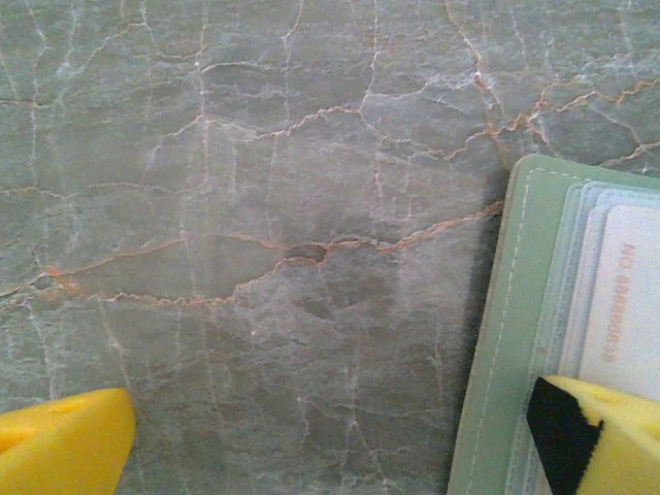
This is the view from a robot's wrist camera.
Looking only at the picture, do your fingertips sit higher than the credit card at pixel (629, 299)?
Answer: Nope.
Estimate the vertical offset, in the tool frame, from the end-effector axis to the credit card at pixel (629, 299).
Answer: Up 22 mm.
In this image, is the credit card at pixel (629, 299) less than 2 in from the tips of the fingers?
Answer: Nope.
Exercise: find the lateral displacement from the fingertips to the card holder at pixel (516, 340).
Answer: Right 42 mm.
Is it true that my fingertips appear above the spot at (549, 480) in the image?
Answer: Yep.
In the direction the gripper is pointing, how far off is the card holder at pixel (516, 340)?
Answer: 5 mm.
